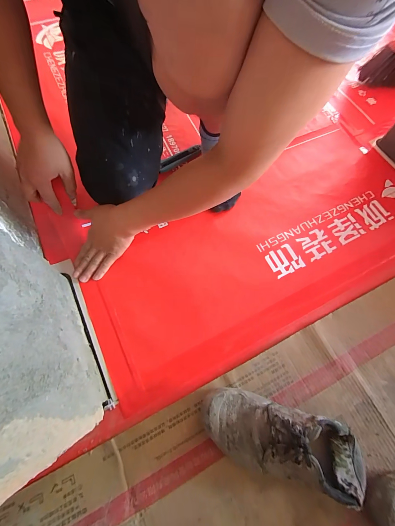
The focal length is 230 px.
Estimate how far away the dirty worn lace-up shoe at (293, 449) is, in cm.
35.6
